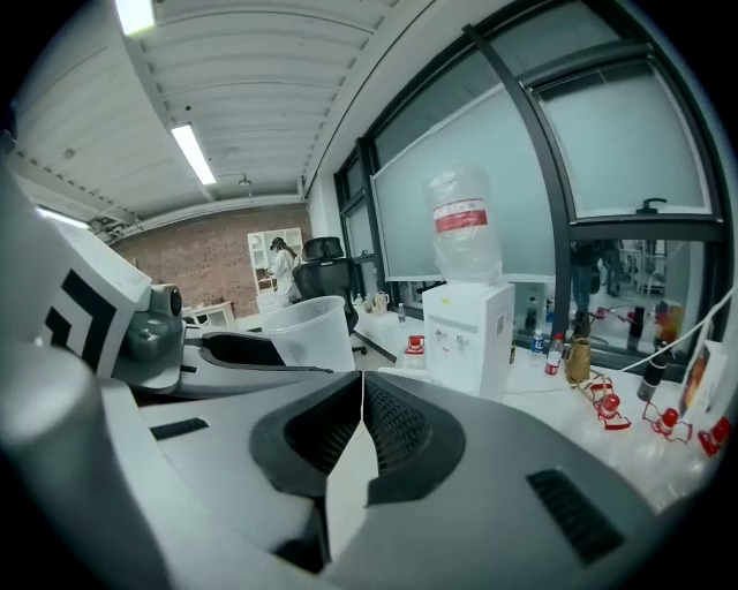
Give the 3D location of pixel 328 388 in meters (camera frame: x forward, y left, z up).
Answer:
(0.081, 0.021, -0.049)

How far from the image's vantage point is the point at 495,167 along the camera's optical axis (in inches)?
30.47

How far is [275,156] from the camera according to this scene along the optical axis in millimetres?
2035

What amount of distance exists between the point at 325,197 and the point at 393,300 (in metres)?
1.93

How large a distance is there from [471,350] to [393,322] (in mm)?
1117

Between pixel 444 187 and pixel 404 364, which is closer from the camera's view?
pixel 444 187

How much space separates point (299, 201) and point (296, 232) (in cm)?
66.8

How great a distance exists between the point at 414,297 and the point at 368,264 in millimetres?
956

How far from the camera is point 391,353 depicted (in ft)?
5.50

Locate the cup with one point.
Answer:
(309, 334)

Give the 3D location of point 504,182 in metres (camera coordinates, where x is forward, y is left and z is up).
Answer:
(0.762, -0.787, 0.636)

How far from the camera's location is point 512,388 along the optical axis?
2.170 ft

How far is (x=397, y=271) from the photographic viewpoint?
1.91 meters

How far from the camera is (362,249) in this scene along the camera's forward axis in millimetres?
2433

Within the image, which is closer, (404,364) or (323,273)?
(404,364)

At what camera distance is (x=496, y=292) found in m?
0.53

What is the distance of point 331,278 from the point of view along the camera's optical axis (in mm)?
1411

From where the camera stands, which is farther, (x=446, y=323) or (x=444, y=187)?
(x=446, y=323)
